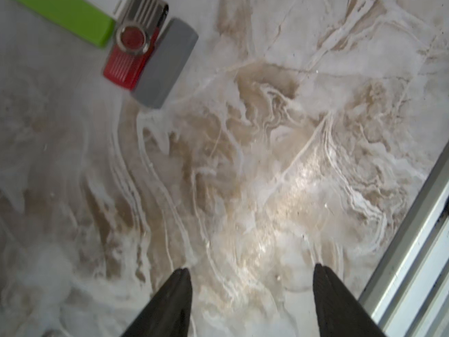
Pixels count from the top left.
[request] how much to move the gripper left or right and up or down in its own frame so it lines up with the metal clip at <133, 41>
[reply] left: 6.9 centimeters, up: 7.8 centimeters
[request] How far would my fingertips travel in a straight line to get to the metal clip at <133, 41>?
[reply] 13.3 centimeters
